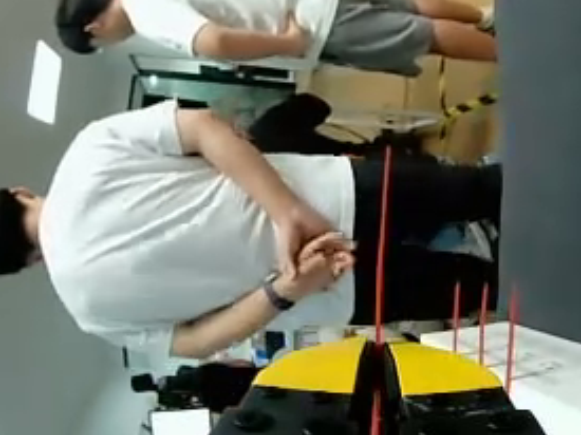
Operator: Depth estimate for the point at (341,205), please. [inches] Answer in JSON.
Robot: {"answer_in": 35.2}
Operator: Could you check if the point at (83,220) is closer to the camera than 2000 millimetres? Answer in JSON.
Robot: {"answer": true}
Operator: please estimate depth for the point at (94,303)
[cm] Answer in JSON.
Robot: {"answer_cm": 83.5}
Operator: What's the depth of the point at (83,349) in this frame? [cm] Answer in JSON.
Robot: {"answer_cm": 452.1}
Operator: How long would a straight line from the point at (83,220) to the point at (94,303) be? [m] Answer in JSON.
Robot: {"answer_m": 0.164}
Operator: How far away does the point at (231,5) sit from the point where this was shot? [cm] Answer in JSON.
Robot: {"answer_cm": 111.8}
